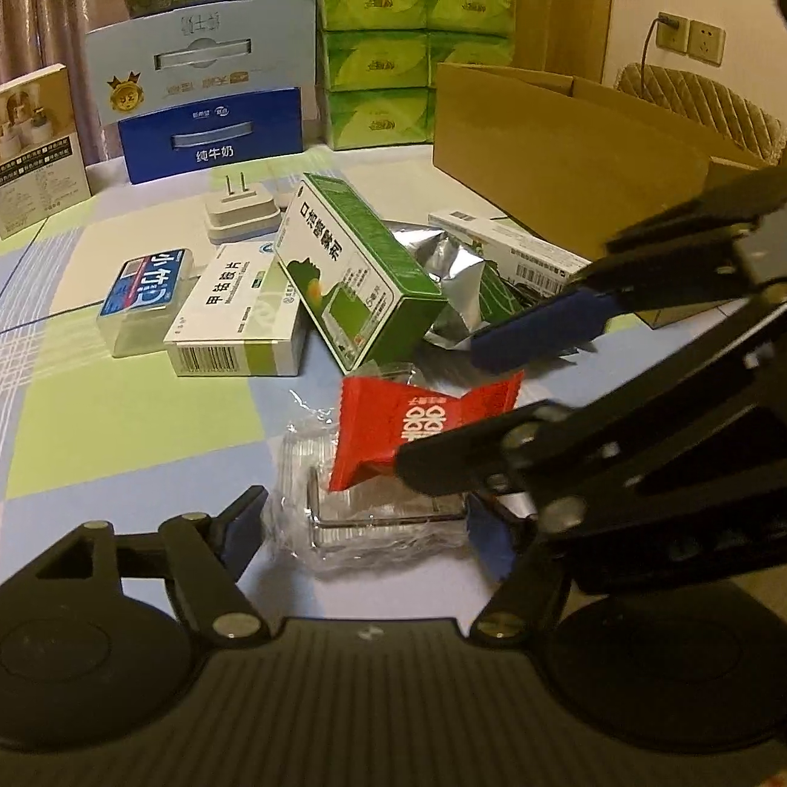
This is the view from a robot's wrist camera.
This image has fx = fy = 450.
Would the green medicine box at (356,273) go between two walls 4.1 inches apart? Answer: Yes.
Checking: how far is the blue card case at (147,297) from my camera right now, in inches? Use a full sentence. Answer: In this image, the depth of the blue card case at (147,297) is roughly 9.5 inches.
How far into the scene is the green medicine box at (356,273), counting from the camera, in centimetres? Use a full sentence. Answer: From the viewpoint of this photo, the green medicine box at (356,273) is 20.4 centimetres away.
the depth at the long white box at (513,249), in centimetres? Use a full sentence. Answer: The long white box at (513,249) has a depth from the camera of 27.0 centimetres.
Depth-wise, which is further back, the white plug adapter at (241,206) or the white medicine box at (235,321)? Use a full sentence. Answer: Comparing the white medicine box at (235,321) and the white plug adapter at (241,206), the more distant object is the white plug adapter.
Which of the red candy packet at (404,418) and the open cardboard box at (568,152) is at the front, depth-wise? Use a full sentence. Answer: In the depth comparison of the red candy packet at (404,418) and the open cardboard box at (568,152), the closer one is the red candy packet.
